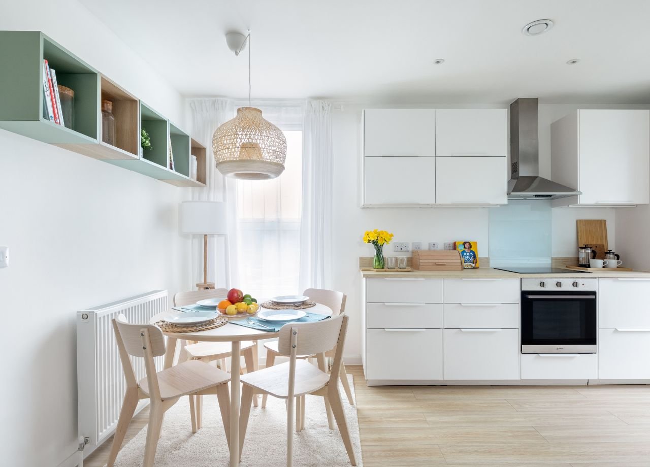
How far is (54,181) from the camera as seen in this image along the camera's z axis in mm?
1936

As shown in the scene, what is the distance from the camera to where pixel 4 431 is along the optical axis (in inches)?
65.3

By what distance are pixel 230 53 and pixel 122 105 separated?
0.91m

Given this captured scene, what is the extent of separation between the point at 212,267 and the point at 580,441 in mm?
3090

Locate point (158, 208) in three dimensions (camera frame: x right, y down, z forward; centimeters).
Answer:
(-135, -20, 312)

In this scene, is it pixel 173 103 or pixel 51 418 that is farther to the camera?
pixel 173 103

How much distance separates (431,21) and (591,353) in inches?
113

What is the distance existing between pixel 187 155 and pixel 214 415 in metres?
2.00

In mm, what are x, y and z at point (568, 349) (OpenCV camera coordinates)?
(1995, 951, 3150)

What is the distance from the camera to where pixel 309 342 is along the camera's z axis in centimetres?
186

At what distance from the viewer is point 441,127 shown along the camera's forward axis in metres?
3.36

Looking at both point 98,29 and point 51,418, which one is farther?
point 98,29

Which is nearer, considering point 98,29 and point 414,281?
point 98,29

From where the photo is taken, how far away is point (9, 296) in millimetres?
1679

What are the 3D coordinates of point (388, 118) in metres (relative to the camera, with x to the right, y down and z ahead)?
(0.56, -1.01, 3.36)

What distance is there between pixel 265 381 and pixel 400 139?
230 cm

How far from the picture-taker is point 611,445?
91.3 inches

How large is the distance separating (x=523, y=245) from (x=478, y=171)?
3.14 ft

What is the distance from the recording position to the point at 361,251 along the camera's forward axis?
3.77 meters

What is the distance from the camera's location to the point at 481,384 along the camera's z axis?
3.24 meters

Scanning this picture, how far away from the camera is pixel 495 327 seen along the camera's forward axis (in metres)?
3.16

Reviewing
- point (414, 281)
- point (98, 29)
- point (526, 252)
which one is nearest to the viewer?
point (98, 29)

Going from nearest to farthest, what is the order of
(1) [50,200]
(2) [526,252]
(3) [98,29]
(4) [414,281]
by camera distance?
(1) [50,200] < (3) [98,29] < (4) [414,281] < (2) [526,252]
